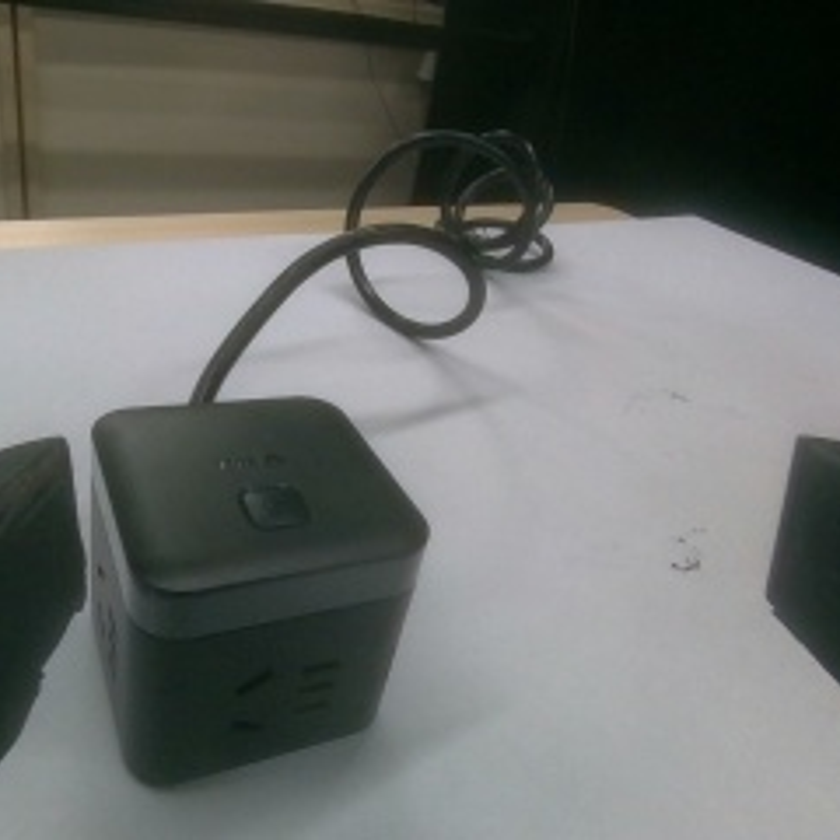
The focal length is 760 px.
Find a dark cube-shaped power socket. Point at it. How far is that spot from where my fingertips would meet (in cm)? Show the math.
Where the fingertips would meet: pixel (415, 463), depth ≈ 11.2 cm
Dark cube-shaped power socket: pixel (253, 568), depth ≈ 13.5 cm
Forward = object depth − fingertip depth = 13.5 − 11.2 = 2.3 cm
Right of the fingertips ≈ -2.7 cm
Down from the fingertips ≈ 2.0 cm
Distance = √(forward² + right² + down²) = √(2.3² + (-2.7)² + 2.0²) = 4.1 cm
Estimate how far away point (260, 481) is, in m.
0.155
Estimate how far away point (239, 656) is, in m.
0.142
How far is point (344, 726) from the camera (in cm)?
16.9
